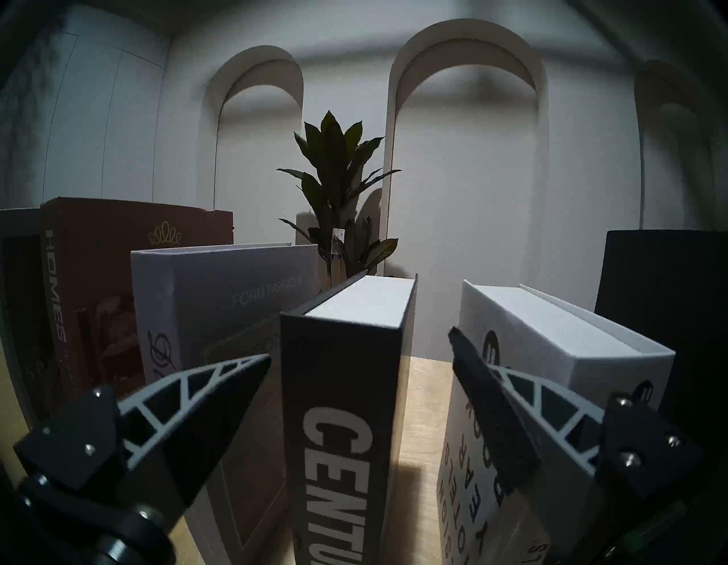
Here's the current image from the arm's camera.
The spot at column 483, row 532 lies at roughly 117 mm from the camera.
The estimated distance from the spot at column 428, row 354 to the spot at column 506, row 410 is 1677 mm.
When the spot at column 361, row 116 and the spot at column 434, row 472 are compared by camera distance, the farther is the spot at column 361, row 116.
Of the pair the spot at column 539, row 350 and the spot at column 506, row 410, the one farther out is the spot at column 539, row 350.
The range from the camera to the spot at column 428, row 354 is 1659 mm.
